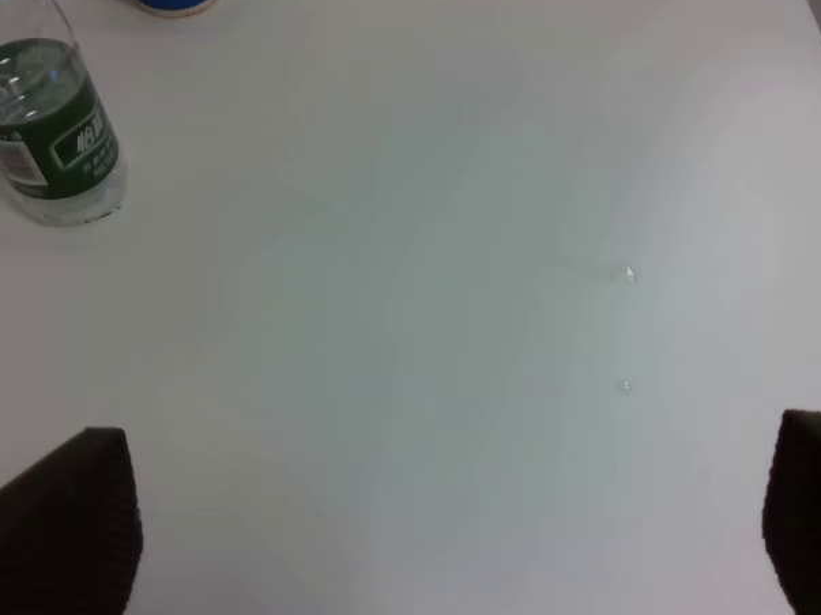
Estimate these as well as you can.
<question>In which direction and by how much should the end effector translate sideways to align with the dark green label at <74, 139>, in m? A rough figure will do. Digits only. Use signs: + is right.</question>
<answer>-0.17</answer>
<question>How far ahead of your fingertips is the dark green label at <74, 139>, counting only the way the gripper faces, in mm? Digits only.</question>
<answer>295</answer>
